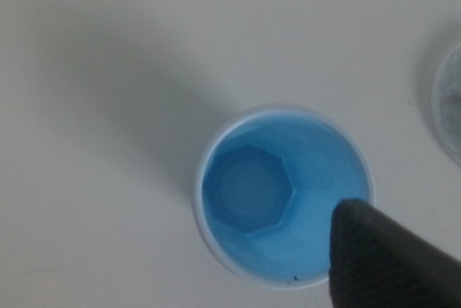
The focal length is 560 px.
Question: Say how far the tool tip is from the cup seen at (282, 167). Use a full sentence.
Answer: The straight-line distance between the gripper tips and the cup seen at (282, 167) is 187 mm.

